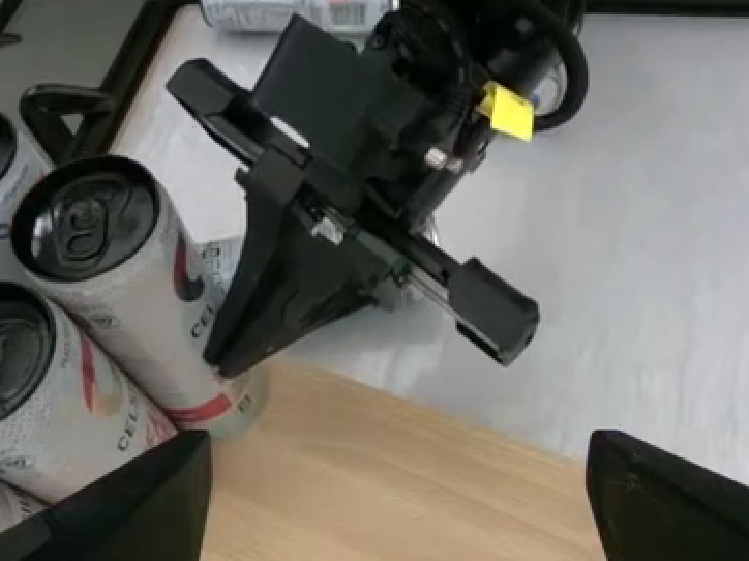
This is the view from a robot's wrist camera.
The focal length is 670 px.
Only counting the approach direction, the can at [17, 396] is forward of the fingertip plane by 0.09 m.
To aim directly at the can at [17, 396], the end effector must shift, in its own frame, down.
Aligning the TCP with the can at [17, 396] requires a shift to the left.
